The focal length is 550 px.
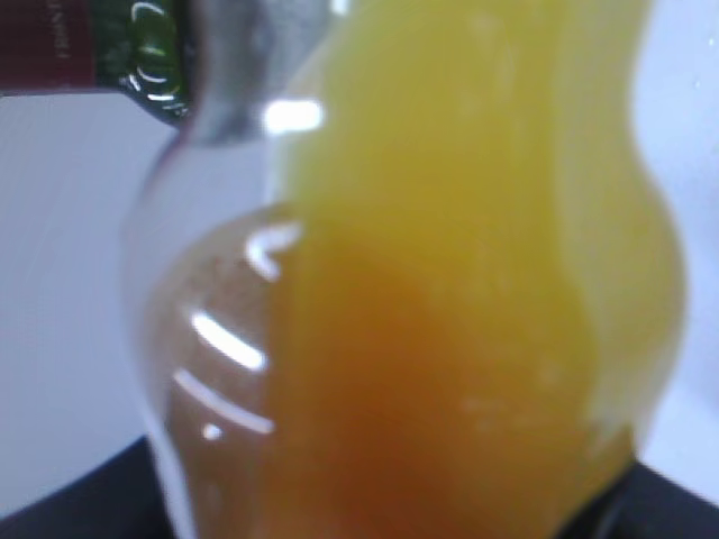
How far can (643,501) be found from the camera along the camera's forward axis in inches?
2.70

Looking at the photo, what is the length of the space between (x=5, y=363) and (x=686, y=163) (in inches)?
14.34

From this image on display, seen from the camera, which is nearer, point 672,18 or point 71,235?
point 672,18

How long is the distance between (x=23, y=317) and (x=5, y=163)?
90 millimetres

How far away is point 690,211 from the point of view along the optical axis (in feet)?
0.50

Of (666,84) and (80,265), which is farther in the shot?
(80,265)

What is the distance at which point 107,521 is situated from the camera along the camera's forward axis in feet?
0.21

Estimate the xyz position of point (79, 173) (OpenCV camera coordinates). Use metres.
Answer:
(-0.160, -0.045, 0.313)

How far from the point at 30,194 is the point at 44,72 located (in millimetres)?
199

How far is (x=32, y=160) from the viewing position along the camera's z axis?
31.2cm

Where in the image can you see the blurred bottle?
(451,291)

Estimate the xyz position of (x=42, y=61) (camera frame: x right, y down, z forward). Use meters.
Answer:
(-0.083, -0.050, 0.144)

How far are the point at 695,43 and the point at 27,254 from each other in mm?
335

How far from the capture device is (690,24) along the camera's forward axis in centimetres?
14.7

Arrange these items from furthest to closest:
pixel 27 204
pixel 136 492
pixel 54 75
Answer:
pixel 27 204, pixel 54 75, pixel 136 492

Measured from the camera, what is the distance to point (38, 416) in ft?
1.14

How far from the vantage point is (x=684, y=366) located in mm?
160

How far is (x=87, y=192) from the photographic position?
316 mm
